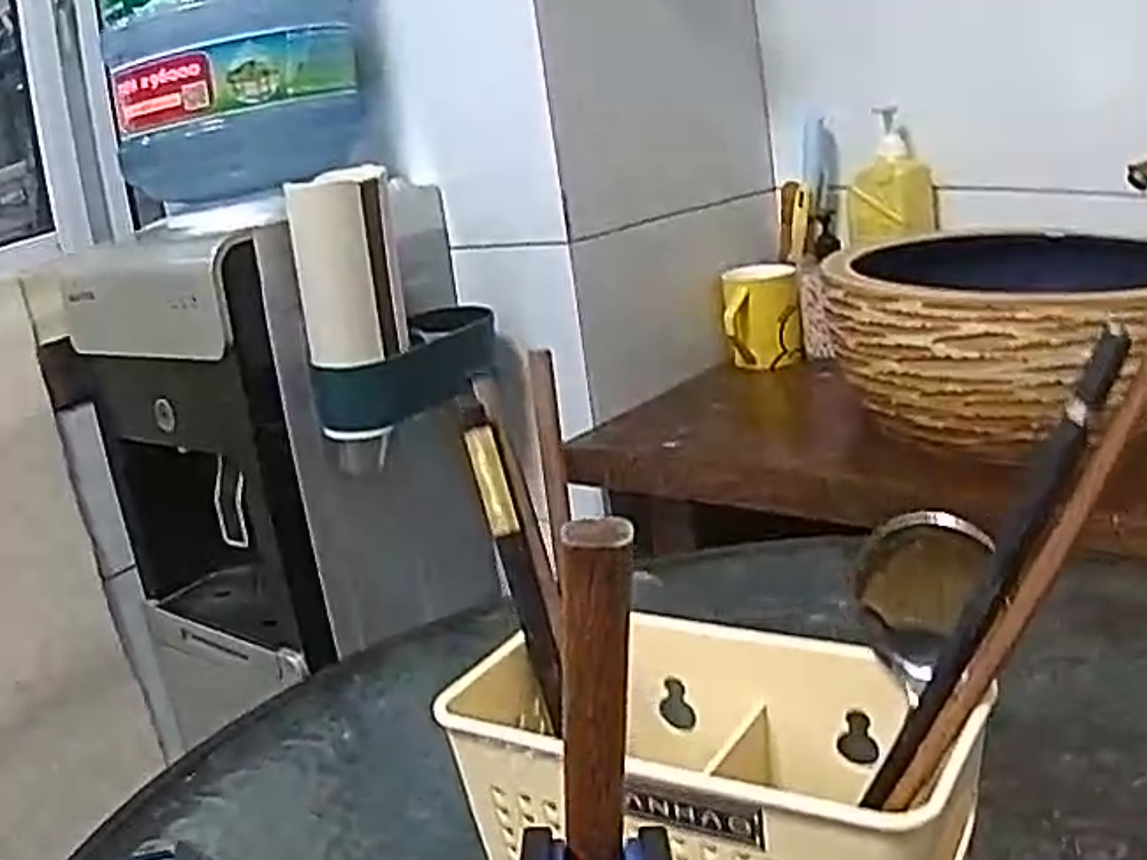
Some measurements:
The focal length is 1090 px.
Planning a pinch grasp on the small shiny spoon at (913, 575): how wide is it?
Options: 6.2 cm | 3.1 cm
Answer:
3.1 cm
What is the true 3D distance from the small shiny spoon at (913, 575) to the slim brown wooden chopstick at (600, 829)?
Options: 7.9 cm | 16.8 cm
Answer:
16.8 cm
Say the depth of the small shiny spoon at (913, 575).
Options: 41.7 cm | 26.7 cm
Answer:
26.7 cm
